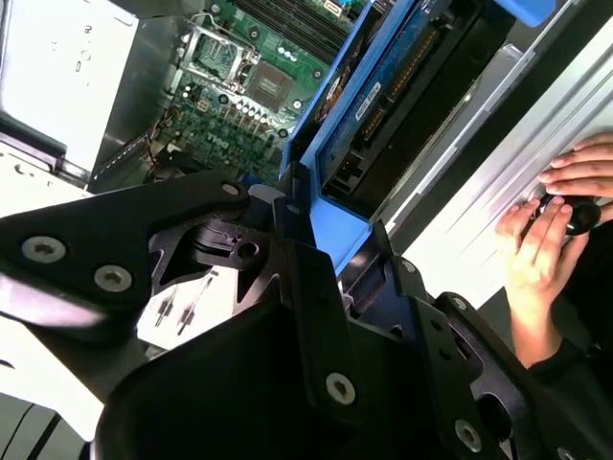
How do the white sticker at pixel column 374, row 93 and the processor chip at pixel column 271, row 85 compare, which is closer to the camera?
the white sticker

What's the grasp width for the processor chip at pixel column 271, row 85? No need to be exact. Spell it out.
four centimetres

